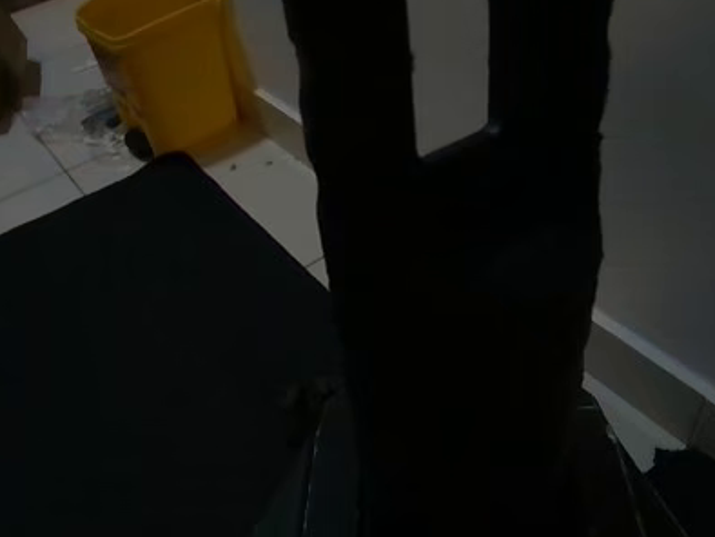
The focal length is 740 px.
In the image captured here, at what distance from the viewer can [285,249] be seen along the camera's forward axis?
1.082m

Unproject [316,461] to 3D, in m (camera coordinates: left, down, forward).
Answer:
(0.004, 0.020, 0.077)

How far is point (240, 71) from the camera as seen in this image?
126.6 cm

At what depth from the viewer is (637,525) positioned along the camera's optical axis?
0.069 m

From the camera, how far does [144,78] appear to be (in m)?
1.176

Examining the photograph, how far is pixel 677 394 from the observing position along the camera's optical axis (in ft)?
2.455

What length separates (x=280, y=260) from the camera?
1.061 metres

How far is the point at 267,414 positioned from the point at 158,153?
23.28 inches

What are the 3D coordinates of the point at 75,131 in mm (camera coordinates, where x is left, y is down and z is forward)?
(523, -254, 1372)

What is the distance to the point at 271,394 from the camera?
88.4 centimetres

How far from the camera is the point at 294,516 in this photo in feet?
0.234

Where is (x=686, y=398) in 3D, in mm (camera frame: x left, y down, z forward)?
(-336, 133, 739)

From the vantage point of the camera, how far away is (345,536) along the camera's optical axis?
69mm
